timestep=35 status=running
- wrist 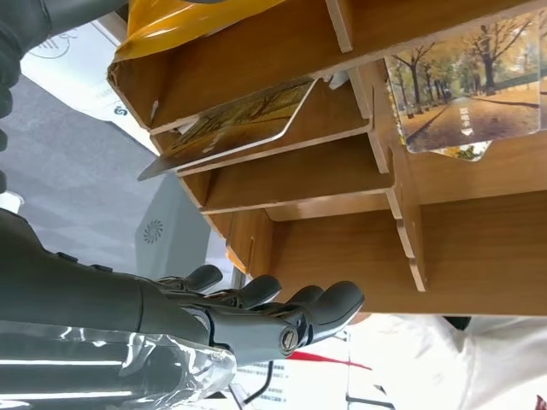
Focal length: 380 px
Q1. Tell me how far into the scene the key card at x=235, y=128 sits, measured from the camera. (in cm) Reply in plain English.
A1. The key card at x=235, y=128 appears at a camera distance of 11.9 centimeters.

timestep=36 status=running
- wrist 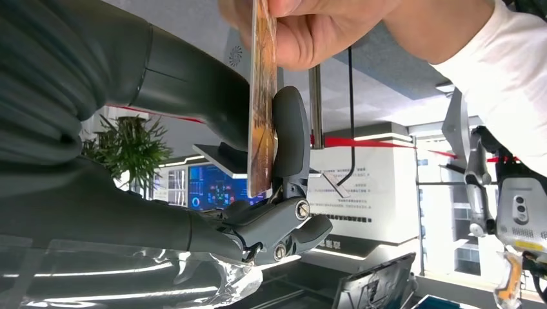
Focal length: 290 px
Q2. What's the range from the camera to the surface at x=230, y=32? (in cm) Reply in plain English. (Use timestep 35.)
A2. The depth of the surface at x=230, y=32 is 16.9 centimeters.

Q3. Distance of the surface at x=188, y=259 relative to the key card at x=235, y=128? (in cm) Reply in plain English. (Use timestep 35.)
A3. The segment joining the key card at x=235, y=128 and the surface at x=188, y=259 has a length of 129.4 centimeters.

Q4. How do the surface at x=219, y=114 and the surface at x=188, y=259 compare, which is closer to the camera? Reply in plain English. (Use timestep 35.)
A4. In the comparison between the surface at x=219, y=114 and the surface at x=188, y=259, the closer to the camera is the surface at x=219, y=114.

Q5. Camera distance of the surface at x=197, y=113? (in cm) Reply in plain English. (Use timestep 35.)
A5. The surface at x=197, y=113 appears at a camera distance of 15.5 centimeters.

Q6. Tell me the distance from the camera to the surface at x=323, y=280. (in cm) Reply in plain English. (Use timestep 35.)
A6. The camera is separated from the surface at x=323, y=280 by 22.4 centimeters.

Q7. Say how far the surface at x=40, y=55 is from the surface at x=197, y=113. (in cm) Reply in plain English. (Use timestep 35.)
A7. A straight line from the surface at x=40, y=55 to the surface at x=197, y=113 would be 11.7 centimeters long.

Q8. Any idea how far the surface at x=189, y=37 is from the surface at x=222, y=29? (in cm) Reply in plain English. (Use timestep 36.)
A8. The surface at x=189, y=37 and the surface at x=222, y=29 are 26.7 centimeters apart.

